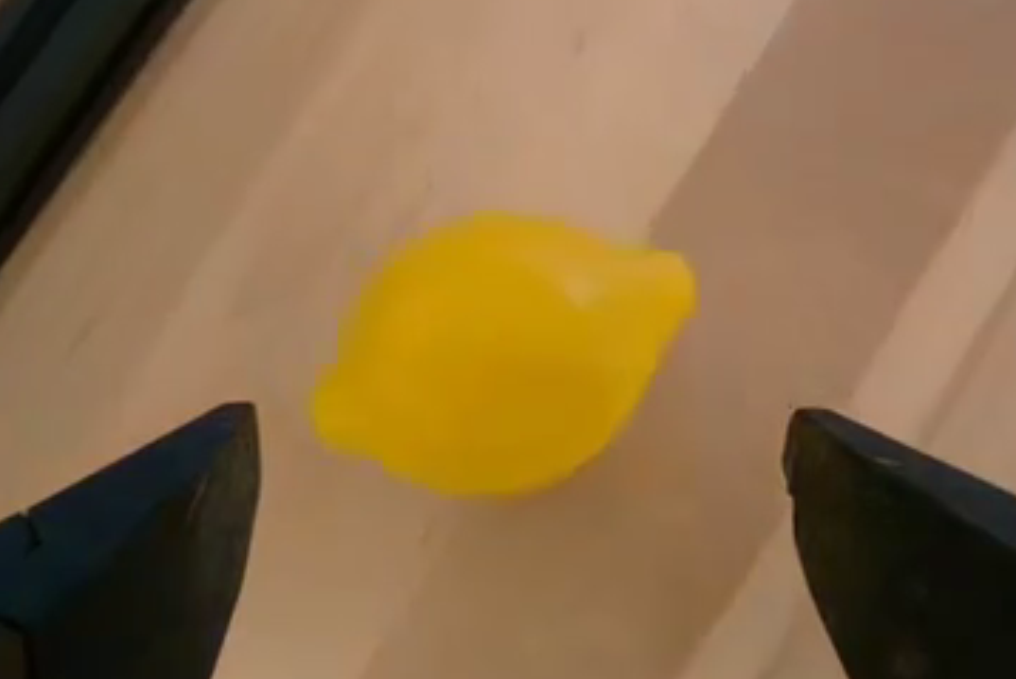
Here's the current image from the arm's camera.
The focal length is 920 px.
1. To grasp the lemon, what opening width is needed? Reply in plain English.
Somewhere near 1.8 inches.
